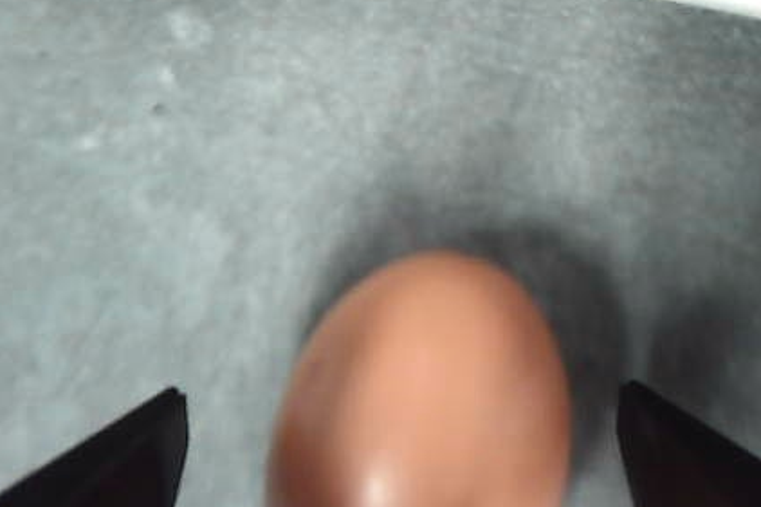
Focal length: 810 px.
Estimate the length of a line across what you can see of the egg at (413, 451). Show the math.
Real size ≈ 4.3 cm
Edges: (271, 451), (568, 451)
Size in the image = 568 - 271 = 297 px
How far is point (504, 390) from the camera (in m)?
0.109
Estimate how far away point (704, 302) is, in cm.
13.4
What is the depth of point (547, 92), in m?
0.145
